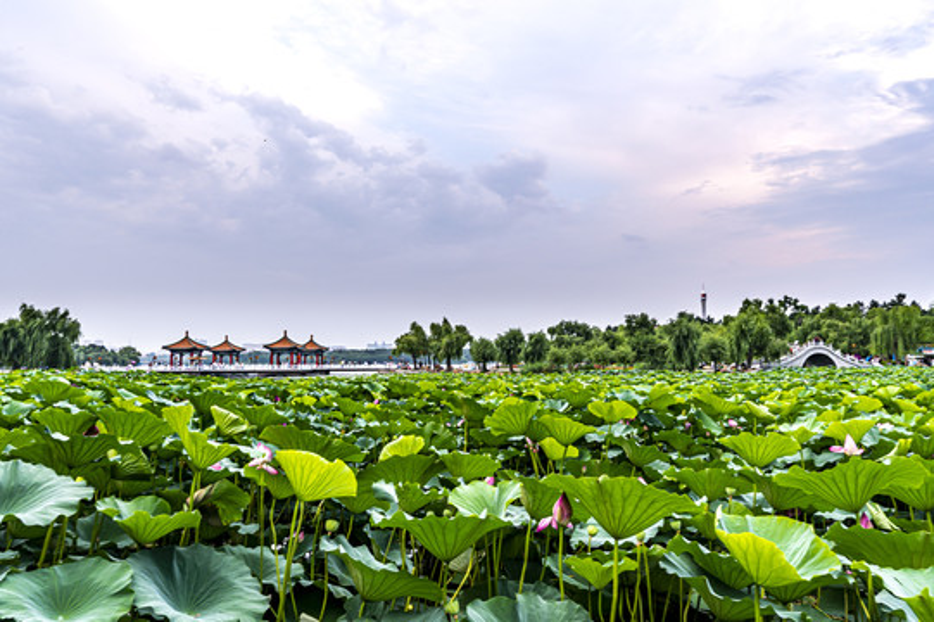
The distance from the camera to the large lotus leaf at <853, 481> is 1.97 metres.
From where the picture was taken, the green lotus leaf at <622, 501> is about 1.87 metres away.
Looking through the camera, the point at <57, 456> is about 2.04 metres away.
